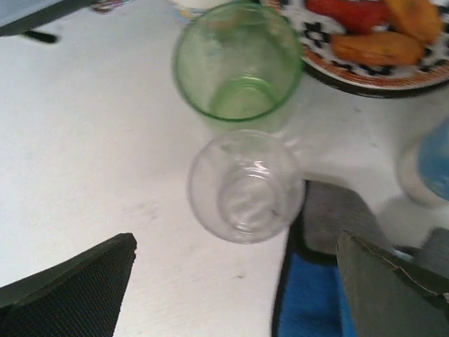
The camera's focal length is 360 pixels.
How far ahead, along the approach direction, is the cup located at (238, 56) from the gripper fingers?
Approximately 0.188 metres.
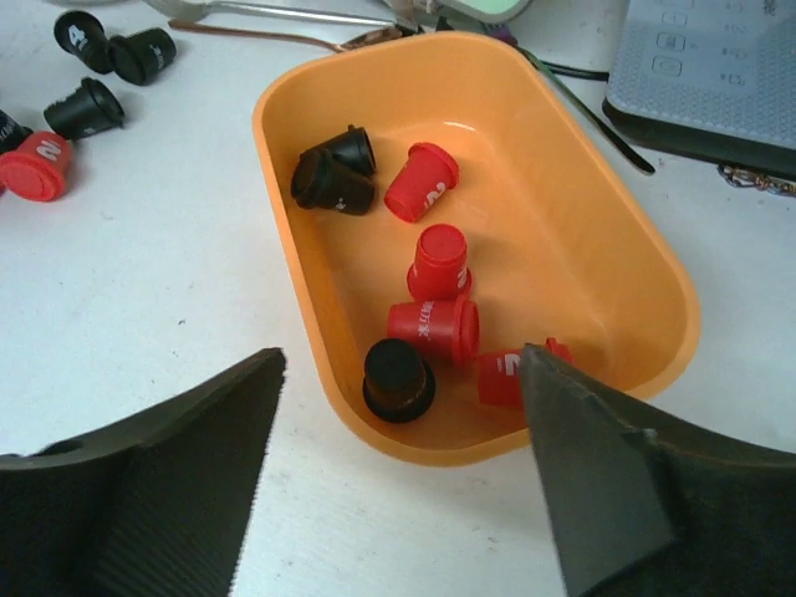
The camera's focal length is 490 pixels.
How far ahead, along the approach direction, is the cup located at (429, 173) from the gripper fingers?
Approximately 0.163 metres.
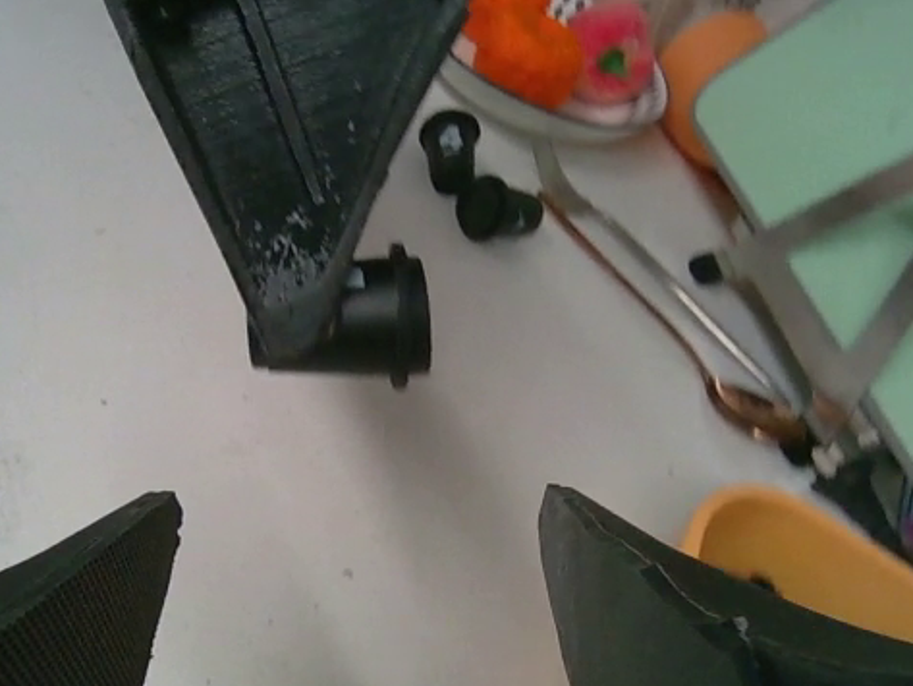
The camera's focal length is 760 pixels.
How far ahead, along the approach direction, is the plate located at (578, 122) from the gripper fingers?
Approximately 0.372 metres.
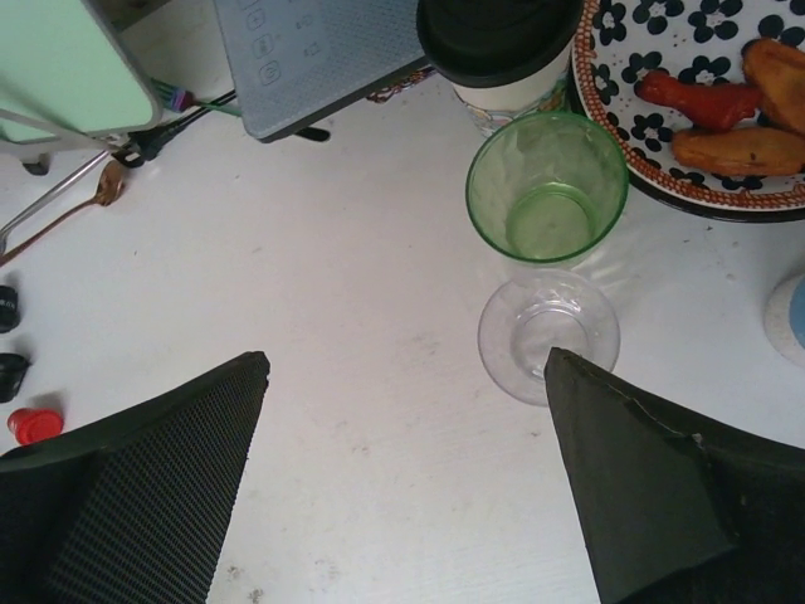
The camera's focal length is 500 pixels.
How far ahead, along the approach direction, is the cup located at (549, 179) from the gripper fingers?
Approximately 0.200 metres.
